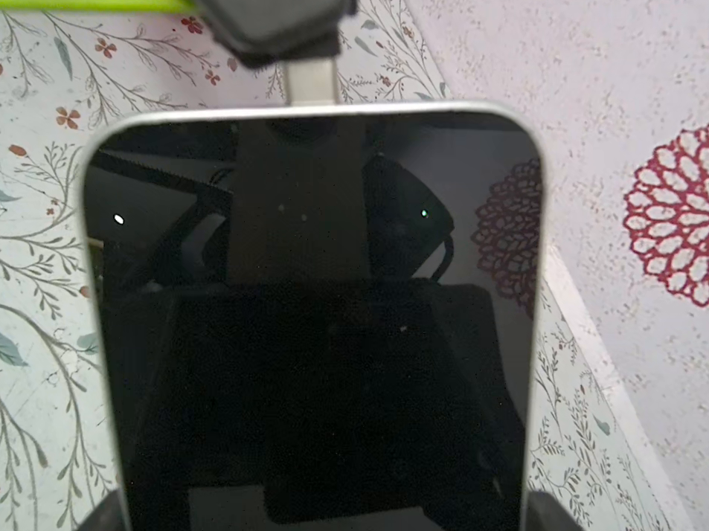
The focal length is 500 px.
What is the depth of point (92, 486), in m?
0.232
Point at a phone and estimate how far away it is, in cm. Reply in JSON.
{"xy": [315, 332], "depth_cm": 9.9}
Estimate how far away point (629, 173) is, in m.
0.528
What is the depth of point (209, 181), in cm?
9.1
